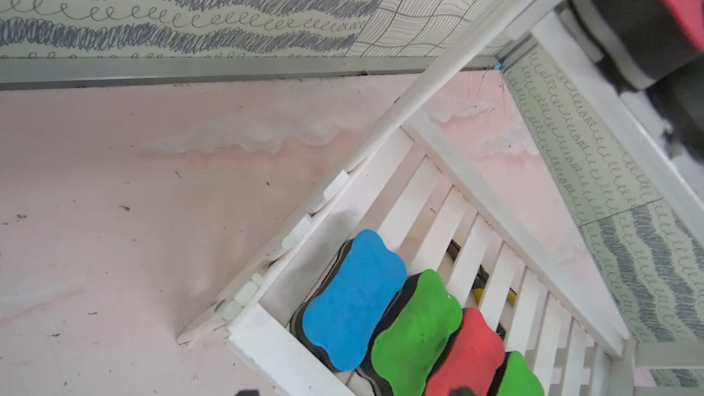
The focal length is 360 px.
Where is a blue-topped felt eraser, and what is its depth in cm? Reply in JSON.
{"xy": [334, 322], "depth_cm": 18.4}
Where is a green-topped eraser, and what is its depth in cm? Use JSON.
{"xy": [422, 315], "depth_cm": 20.9}
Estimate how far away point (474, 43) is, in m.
0.134
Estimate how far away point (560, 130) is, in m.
0.685
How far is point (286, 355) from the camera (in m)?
0.173
